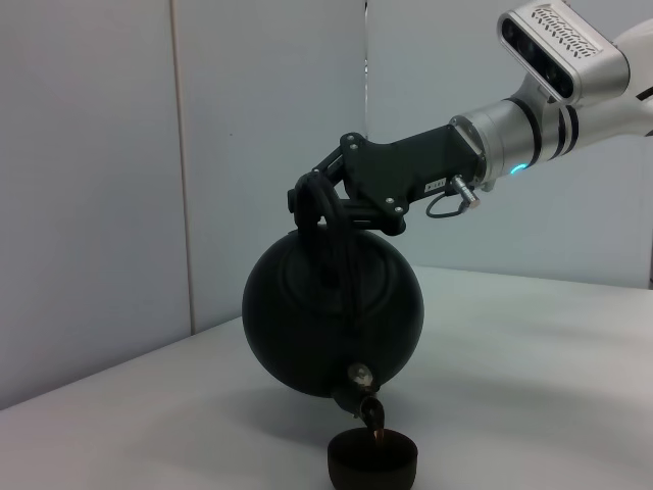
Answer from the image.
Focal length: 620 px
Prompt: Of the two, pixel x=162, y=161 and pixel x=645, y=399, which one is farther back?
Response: pixel x=162, y=161

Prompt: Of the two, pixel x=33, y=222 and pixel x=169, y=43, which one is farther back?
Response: pixel x=169, y=43

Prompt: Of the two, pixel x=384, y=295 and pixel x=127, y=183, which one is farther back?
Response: pixel x=127, y=183

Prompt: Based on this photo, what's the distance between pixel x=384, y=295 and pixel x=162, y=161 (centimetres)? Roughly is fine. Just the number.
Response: 31

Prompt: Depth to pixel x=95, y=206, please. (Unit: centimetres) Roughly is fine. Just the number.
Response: 55

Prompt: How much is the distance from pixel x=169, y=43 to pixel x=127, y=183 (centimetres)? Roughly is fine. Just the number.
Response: 14

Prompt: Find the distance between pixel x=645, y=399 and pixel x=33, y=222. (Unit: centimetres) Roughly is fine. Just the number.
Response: 50

